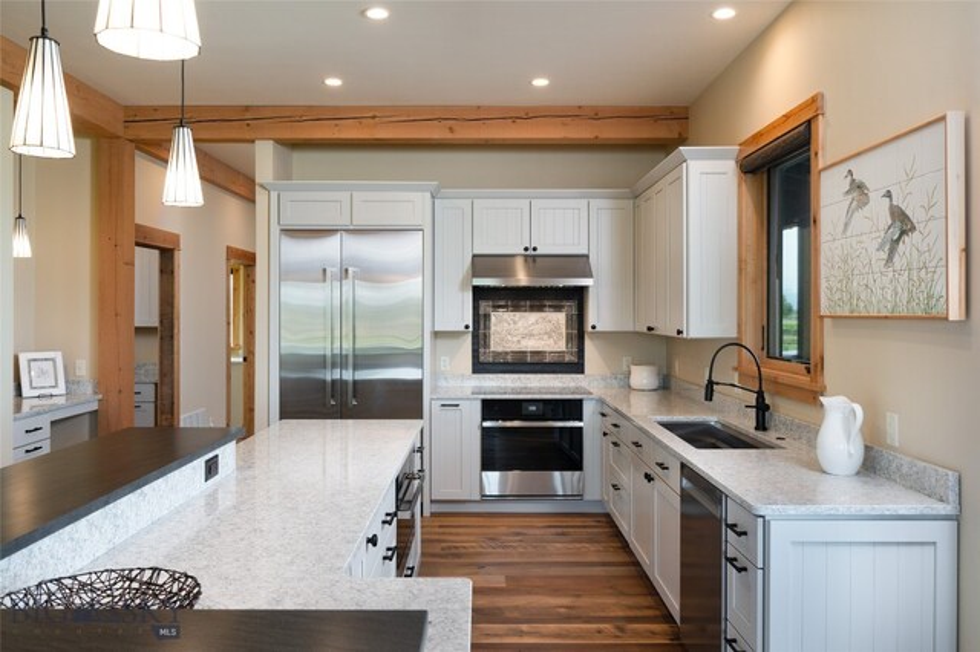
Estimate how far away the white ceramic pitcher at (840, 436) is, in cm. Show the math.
Edges: (840, 395), (840, 476)
True size ≈ 29.0 cm
Size in pixels = 476 - 395 = 81 px
Focal length ≈ 630 px
Depth = focal length · true size / size in pixels = 630 · 29.0 / 81 = 225.6 cm
